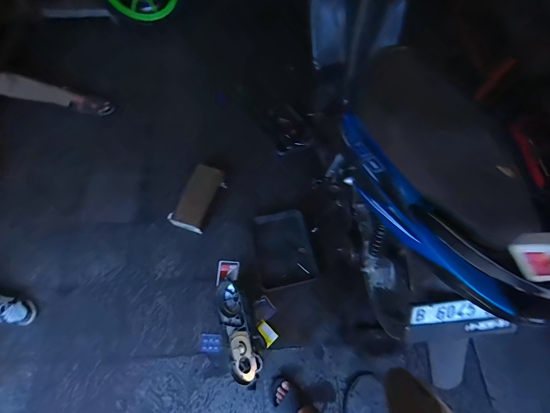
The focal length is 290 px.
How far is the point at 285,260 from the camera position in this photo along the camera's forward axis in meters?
1.38

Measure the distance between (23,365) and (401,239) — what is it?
4.921ft

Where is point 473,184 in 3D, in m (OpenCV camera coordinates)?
(0.423, -0.046, 0.618)

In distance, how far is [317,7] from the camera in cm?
120.9

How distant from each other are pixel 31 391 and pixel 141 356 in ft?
1.36

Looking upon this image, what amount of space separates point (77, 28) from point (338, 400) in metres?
2.63

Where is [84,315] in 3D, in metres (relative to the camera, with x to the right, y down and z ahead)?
(-0.812, 0.466, 1.240)

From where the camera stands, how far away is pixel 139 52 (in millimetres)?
2106

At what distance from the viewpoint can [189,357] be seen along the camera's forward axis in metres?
1.18

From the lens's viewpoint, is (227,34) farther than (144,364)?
Yes

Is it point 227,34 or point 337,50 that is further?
point 227,34

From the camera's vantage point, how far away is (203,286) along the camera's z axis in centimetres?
131.1

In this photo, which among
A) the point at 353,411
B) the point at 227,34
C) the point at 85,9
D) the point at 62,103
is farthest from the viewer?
the point at 227,34

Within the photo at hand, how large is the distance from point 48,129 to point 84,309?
36.34 inches

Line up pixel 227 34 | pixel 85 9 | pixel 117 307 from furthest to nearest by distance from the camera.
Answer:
pixel 227 34 > pixel 85 9 > pixel 117 307

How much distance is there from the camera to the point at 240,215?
1.47 meters

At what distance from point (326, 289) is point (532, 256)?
3.171 feet

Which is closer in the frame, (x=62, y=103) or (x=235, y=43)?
(x=62, y=103)

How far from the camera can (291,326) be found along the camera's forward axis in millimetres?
1230

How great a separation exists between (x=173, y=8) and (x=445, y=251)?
2.21 meters

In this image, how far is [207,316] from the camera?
1260mm

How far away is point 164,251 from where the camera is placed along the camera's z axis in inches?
53.93

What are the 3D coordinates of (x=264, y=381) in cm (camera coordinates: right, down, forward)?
(-4.3, 68.5, 113.9)
